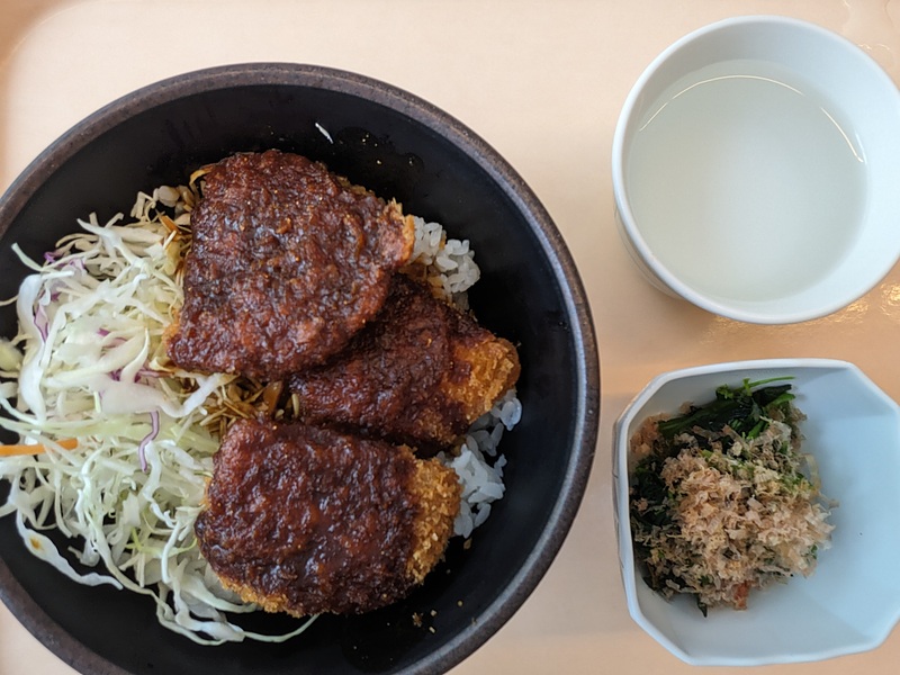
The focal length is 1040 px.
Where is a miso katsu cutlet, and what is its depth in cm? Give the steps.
Position in the image: (323, 519)
Edge pixels: (201, 512), (451, 525)
Apparent span = √((451 - 201)² + (525 - 512)²) = 250 px
Real span ≈ 6.9 cm
Distance from the camera = focal length · real span / apparent span = 1040 · 6.9 / 250 = 28.7 cm
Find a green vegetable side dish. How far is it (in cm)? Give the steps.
Position in the image: (727, 496)
Edge pixels: (698, 606), (756, 381)
Apparent span = √((756 - 698)² + (606 - 381)²) = 232 px
Real span ≈ 7.3 cm
Distance from the camera = focal length · real span / apparent span = 1040 · 7.3 / 232 = 32.7 cm
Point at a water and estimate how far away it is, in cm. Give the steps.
Position in the image: (747, 182)
Edge pixels: (662, 97), (830, 268)
Apparent span = √((830 - 662)² + (268 - 97)²) = 240 px
Real span ≈ 7.8 cm
Distance from the camera = focal length · real span / apparent span = 1040 · 7.8 / 240 = 33.8 cm
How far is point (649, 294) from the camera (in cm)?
33.9
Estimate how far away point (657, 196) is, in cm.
33.3
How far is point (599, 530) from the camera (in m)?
0.332
